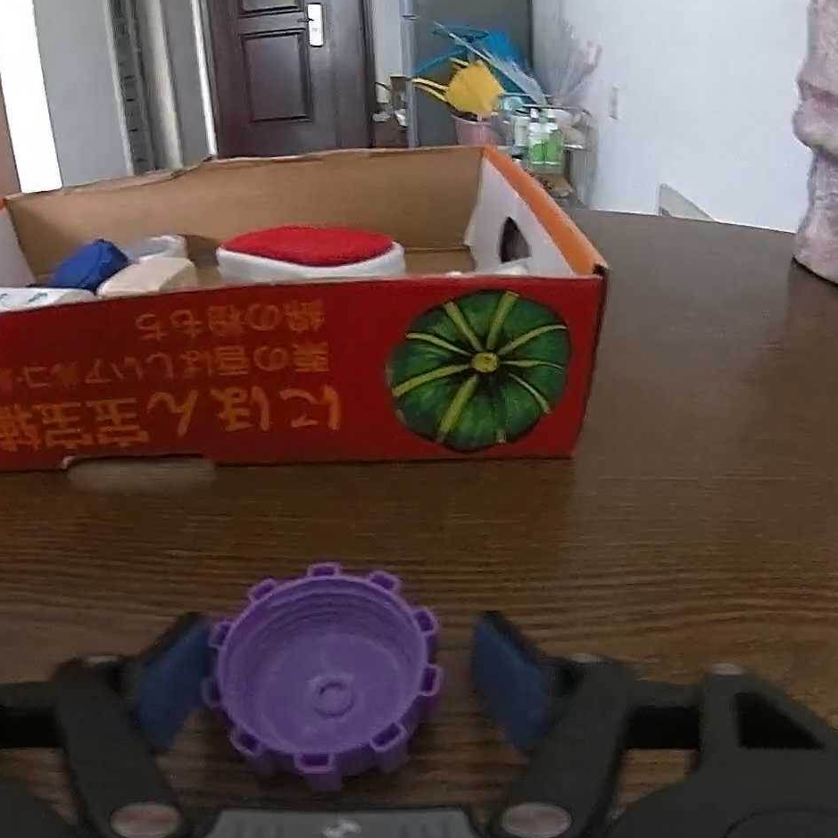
the purple toothed cap width (real) = 4.6cm.
the box at pixel (427, 362) camera distance = 20.9cm.
measured depth of the purple toothed cap = 13.7cm.
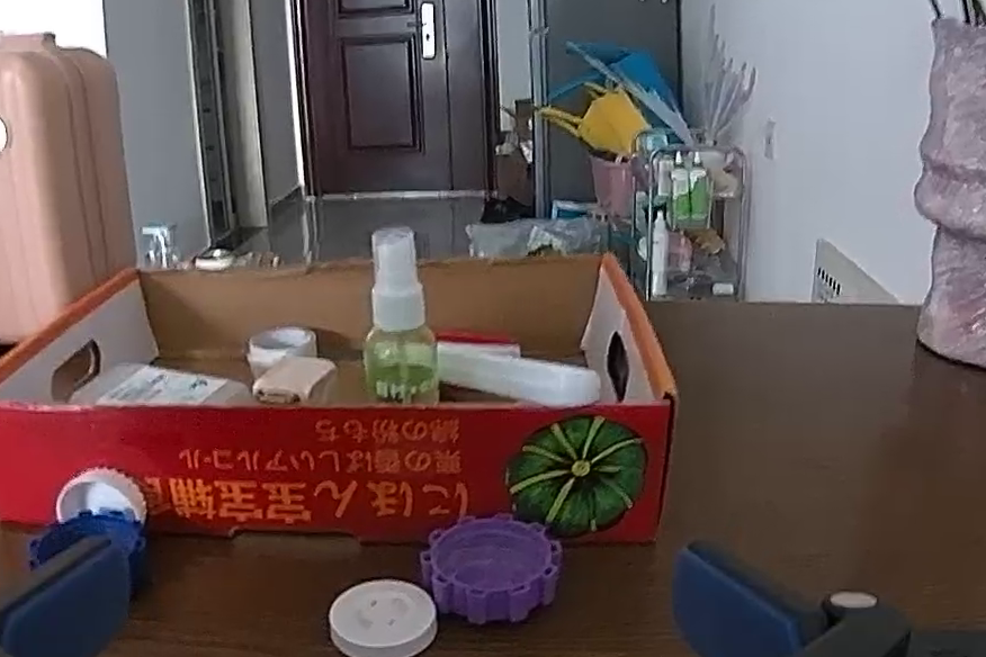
the purple ridged cap width (real) = 5.5cm.
the red cardboard box camera distance = 35.4cm.
measured depth of the purple ridged cap = 31.6cm.
